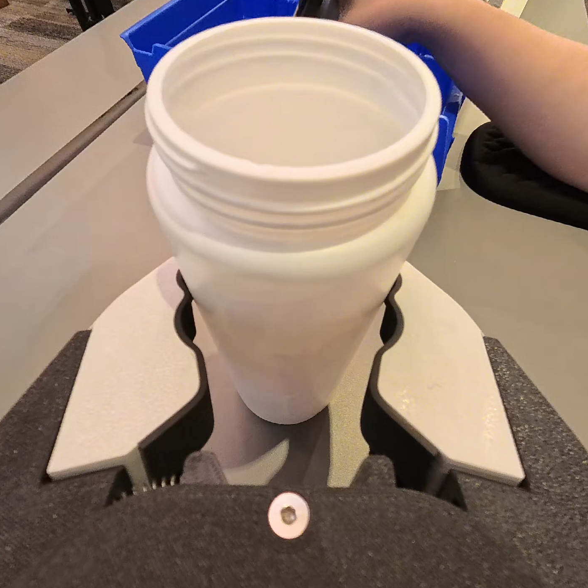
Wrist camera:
I'd like the distance from the camera to pixel x=393, y=182. In centimeters, please. Round it. Digits only.

6

Find the depth of pixel x=353, y=302. In centimeters, please. Round it. Digits only.

9

How much larger is the depth of pixel x=509, y=259 than that of pixel x=490, y=364? In centimeters, please. Round it. Digits only.

22

How far away does pixel x=398, y=5 sit from the point where this was shot? In centimeters, please. Round it. Digits only.

28

Tell me which of pixel x=345, y=311 and pixel x=254, y=430 sits nearer to the lens.

pixel x=345, y=311

How far apart, point to point, are pixel x=509, y=259 and pixel x=490, y=364? In centimeters, please. Round it. Digits only.

26

